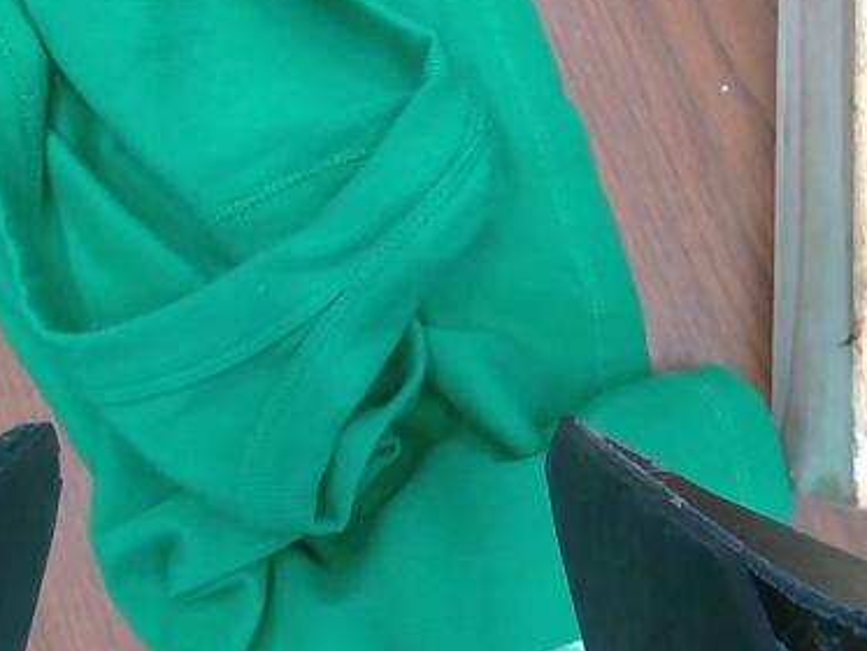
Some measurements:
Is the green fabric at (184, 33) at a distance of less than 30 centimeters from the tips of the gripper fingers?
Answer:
Yes
